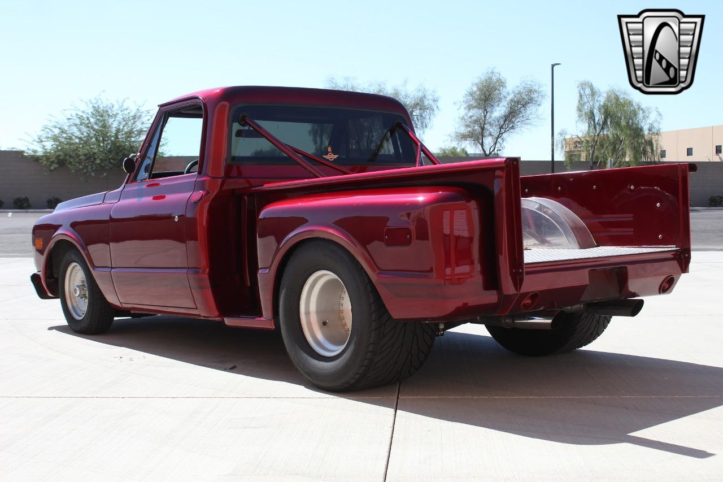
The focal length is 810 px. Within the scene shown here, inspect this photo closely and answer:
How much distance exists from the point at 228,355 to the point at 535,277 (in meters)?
2.84

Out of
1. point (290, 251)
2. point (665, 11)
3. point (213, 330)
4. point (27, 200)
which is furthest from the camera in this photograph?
point (27, 200)

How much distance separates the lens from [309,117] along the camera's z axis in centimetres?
614

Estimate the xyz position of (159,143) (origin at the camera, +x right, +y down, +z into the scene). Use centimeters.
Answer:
(-163, -79, 653)

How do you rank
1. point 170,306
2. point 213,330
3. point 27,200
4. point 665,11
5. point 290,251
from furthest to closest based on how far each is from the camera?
1. point 27,200
2. point 665,11
3. point 213,330
4. point 170,306
5. point 290,251

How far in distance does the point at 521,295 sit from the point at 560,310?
0.83m

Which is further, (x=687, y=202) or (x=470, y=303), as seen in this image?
(x=687, y=202)

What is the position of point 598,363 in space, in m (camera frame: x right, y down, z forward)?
(1.64, 0.85, 5.61)

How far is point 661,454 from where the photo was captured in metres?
3.62

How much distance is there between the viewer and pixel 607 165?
54000mm

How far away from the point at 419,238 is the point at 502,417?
1.06 meters

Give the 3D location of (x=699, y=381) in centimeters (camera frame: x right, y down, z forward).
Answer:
(211, 87, 505)

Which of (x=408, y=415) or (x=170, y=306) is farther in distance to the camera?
(x=170, y=306)

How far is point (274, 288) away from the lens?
5.07 meters

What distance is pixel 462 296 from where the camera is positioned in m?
4.05

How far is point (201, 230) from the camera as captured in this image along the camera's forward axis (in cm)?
546

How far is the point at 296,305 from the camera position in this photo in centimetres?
491

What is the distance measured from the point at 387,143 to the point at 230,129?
1.34 metres

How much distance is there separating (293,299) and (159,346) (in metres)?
2.23

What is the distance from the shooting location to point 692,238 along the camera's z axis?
19.6m

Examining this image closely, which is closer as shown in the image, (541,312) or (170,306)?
(541,312)

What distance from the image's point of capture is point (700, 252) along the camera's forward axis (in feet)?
48.8

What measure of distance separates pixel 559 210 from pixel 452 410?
5.61 feet
